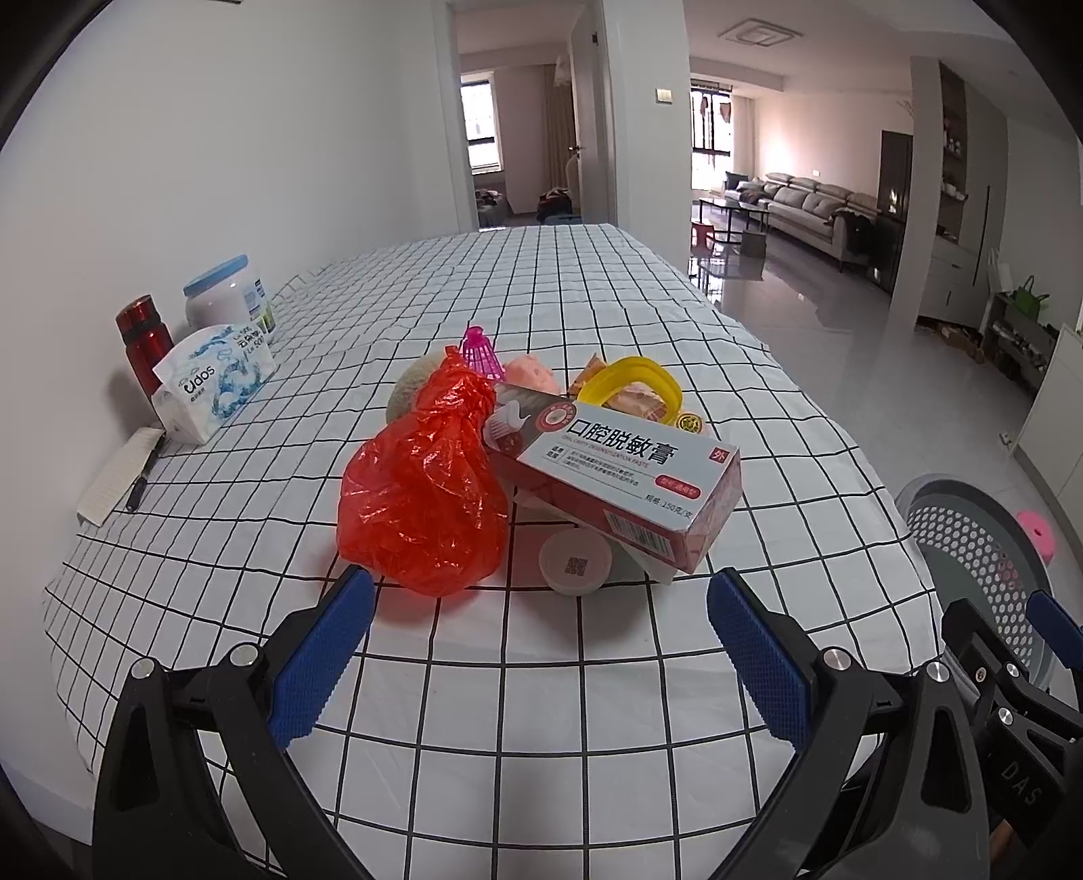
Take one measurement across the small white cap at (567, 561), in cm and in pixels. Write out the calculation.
Real size ~ 4.2 cm
Edges: (539, 561), (611, 561)
Size in pixels = 611 - 539 = 72 px
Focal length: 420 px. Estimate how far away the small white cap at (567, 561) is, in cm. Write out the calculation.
Distance = focal length * real size / size in pixels = 420 * 4.2 / 72 = 24.5 cm
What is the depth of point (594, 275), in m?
0.63
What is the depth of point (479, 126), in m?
4.55
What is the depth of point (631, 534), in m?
0.18
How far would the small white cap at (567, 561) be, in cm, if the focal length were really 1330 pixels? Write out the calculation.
Distance = focal length * real size / size in pixels = 1330 * 4.2 / 72 = 77.6 cm
